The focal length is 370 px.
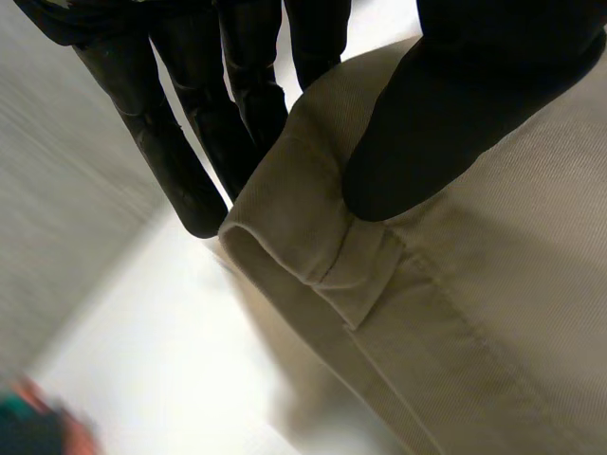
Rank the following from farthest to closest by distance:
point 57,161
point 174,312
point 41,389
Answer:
1. point 57,161
2. point 41,389
3. point 174,312

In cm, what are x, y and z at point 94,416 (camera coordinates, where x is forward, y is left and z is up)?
(36.8, 20.9, -18.6)

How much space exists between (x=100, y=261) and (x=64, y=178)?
15.3 cm

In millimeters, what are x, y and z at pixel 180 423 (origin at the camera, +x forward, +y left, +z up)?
(297, 100, -155)

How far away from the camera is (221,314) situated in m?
0.365

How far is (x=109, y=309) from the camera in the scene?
21.08 inches

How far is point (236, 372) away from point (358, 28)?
59.1cm

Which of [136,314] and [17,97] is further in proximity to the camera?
[17,97]

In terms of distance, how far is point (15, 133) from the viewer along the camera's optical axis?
57.7cm

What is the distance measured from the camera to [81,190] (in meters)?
0.638

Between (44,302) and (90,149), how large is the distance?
0.888 feet

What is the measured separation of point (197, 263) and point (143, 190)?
32.9cm

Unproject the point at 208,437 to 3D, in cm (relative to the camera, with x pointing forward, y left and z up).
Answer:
(28.1, 7.3, -15.7)

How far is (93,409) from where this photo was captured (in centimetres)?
37.9

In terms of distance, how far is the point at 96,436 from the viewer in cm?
34.2

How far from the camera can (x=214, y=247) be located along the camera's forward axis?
1.481 ft

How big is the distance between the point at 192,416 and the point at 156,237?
370 mm

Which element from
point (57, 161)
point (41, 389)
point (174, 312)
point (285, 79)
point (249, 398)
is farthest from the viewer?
point (285, 79)

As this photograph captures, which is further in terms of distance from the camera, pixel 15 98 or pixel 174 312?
pixel 15 98

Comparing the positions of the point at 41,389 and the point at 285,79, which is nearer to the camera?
the point at 41,389

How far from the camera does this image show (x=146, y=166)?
706 millimetres

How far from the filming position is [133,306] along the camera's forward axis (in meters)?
0.486

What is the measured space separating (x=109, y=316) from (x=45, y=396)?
12.0cm
